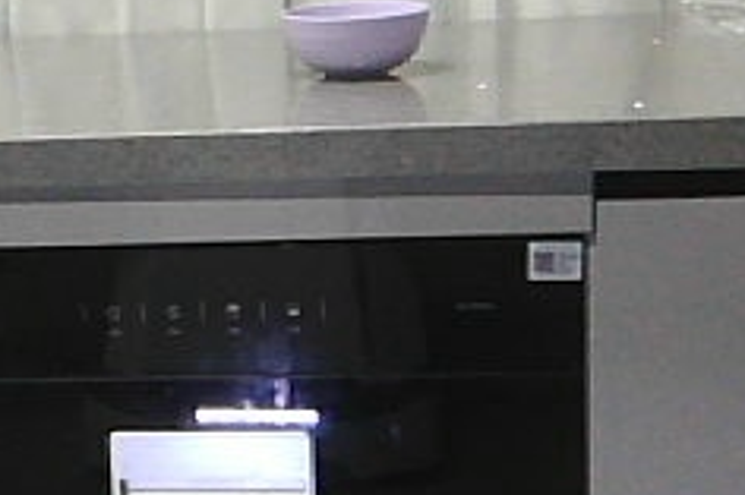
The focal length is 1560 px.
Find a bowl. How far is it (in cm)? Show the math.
Pixel: (351, 39)
Edge pixels: (288, 39), (418, 39)
Span in pixels = 418 - 288 = 130 px
Actual span ≈ 11.2 cm
Depth = focal length · actual span / span in pixels = 1560 · 11.2 / 130 = 134.4 cm
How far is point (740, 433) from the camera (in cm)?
118.5
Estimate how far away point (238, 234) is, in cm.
119.1
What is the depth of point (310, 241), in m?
1.188
